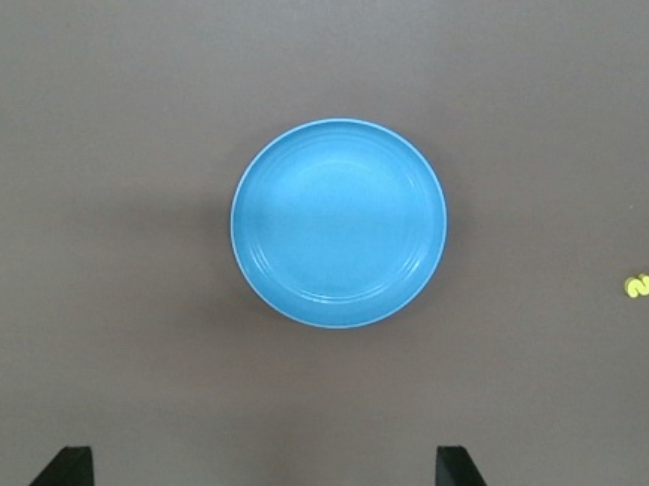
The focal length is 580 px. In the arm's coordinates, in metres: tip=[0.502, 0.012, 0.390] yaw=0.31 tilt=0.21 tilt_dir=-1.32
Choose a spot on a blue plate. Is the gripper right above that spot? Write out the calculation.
Blue plate: at (340, 222)
Where the gripper would land: (295, 181)
Error right in the image ≈ 0.041 m
Error up in the image ≈ -0.039 m
Image right, in the arm's axes = (cos(yaw), sin(yaw)) = (cos(0.31), sin(0.31)) = (0.952, 0.305)
Image up, in the arm's axes = (-sin(yaw), cos(yaw)) = (-0.305, 0.952)
Move = error right × image right + error up × image up = 0.041 × (0.952, 0.305) + (-0.039) × (-0.305, 0.952) = (0.051, -0.025) m
Goal = tip + move = (0.502, 0.012) + (0.051, -0.025) = (0.553, -0.013) m
Length of the move = √(0.051² + (-0.025)²) = 0.057 m
Lined up (within 0.02 m)? 0.057 ≥ 0.02, so no
